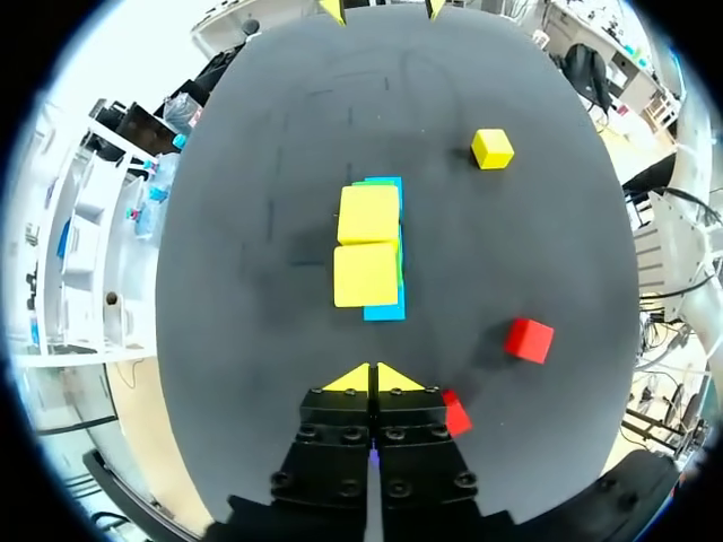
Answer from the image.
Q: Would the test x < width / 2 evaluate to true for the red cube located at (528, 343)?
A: No
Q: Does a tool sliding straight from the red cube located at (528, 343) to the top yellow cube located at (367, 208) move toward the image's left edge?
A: Yes
